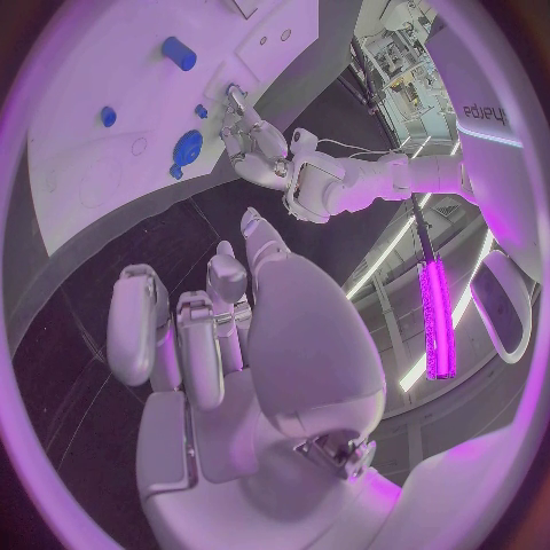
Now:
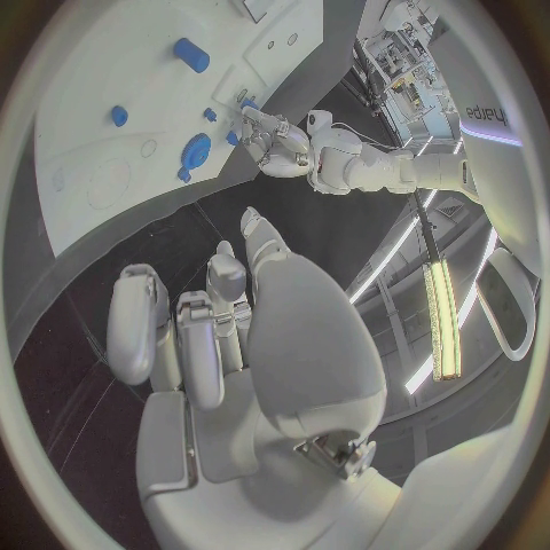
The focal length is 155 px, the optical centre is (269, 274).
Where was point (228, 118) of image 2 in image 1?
[220, 115]
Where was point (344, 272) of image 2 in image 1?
[340, 270]
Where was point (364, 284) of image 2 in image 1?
[360, 282]
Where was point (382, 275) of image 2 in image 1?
[377, 273]
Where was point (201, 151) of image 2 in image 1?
[192, 148]
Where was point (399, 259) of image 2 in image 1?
[394, 257]
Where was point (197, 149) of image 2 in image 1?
[189, 146]
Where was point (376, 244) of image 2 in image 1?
[371, 242]
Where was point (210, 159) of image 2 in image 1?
[202, 156]
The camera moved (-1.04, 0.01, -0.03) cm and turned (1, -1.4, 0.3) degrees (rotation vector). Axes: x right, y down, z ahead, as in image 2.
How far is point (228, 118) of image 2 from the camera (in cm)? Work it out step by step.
Same point in image 1: (220, 115)
Lens distortion: too large to triangulate
Depth ~ 23.3 cm
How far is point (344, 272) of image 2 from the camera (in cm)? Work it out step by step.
Same point in image 1: (340, 270)
Lens distortion: small
Without the rotation = (340, 270) rotated by (-1, 1.4, -0.3) degrees = (345, 272)
Shift in x = 345 - 344 = 1 px, too small to triangulate
Depth ~ 127.9 cm
